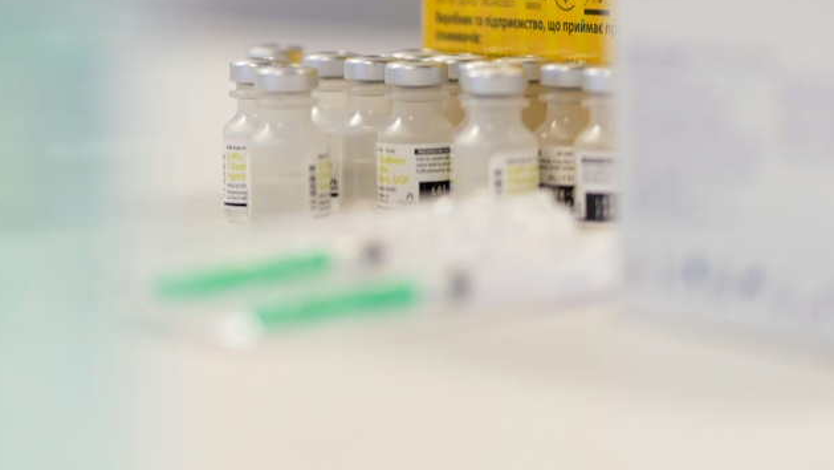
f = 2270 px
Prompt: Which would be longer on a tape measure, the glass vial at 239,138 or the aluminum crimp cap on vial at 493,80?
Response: The glass vial.

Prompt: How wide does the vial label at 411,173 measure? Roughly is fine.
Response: 2 centimetres.

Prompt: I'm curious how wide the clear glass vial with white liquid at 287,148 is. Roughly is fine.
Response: 2 centimetres.

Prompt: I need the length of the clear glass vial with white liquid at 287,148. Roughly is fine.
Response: 4 centimetres.

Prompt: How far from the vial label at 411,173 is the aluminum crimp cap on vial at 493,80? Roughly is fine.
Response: 3 centimetres.

